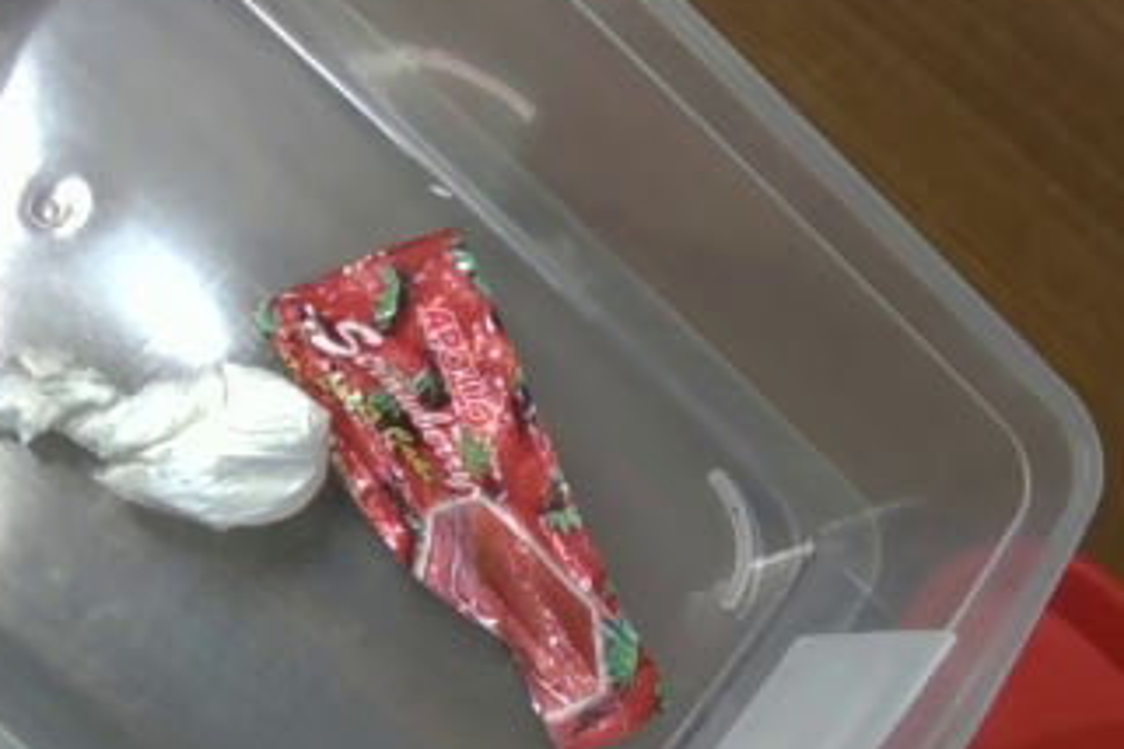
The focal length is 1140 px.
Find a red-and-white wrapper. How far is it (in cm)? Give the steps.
Pixel: (474, 488)
Edge pixels: (391, 544), (560, 467)
Span in the image = sqrt((560 - 391)**2 + (544 - 467)**2) = 186 px
True span ~ 4.6 cm
Depth = focal length * true span / span in the image = 1140 * 4.6 / 186 = 28.2 cm
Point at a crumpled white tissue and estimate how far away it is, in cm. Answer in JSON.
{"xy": [159, 439], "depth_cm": 24.7}
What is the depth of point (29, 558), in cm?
26.5
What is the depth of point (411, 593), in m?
0.287
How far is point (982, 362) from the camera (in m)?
0.231
